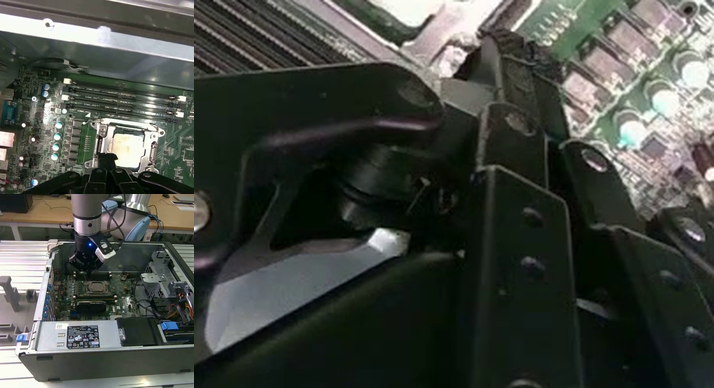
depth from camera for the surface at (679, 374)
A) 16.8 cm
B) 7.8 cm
B
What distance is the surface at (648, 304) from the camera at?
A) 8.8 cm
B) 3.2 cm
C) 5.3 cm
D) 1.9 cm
A
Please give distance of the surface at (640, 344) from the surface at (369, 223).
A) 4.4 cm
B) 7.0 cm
A
